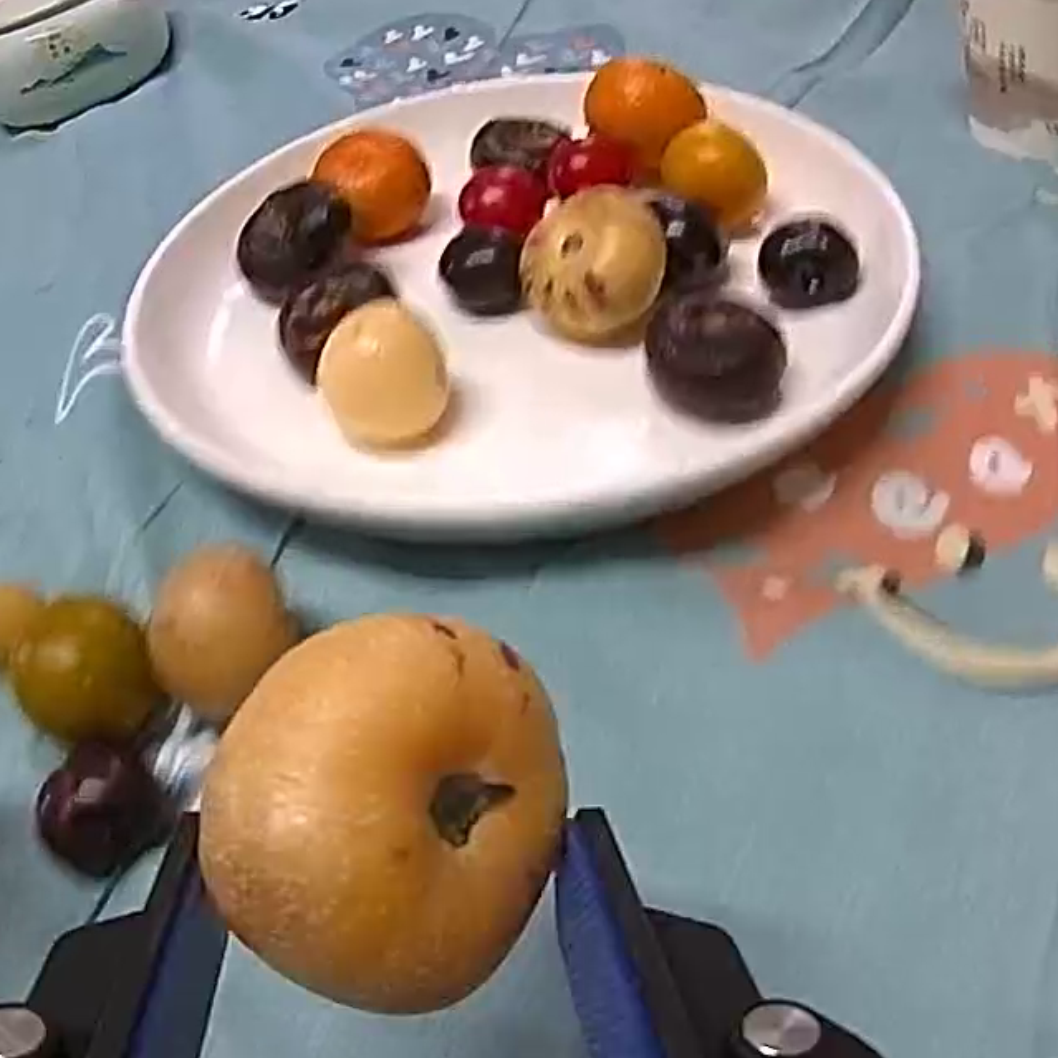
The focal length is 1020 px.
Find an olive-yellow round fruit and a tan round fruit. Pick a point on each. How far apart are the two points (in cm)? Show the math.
Olive-yellow round fruit: pixel (379, 378), depth ≈ 27.5 cm
Tan round fruit: pixel (389, 782), depth ≈ 10.1 cm
Difference across the image ≈ 7.6 cm
Depth difference = 27.5 − 10.1 = 17.4 cm
Distance = √(difference across the image² + depth difference²) = √(7.6² + 17.4²) = 19.0 cm
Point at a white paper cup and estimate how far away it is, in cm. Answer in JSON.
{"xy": [1033, 12], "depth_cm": 29.1}
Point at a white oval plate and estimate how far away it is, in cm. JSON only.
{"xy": [555, 437], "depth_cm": 28.1}
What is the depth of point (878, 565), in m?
0.23
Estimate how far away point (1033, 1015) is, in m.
0.15
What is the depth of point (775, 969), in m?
0.18
